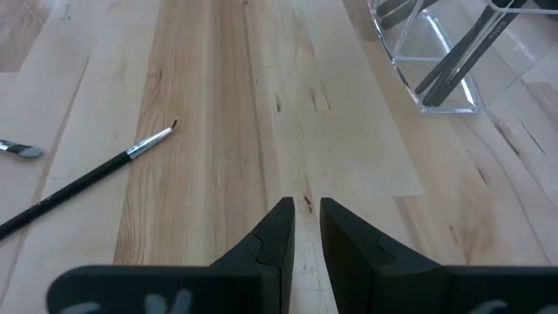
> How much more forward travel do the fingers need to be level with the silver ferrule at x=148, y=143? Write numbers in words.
Seven centimetres
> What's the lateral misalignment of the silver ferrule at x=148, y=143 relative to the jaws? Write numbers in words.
Nine centimetres to the left
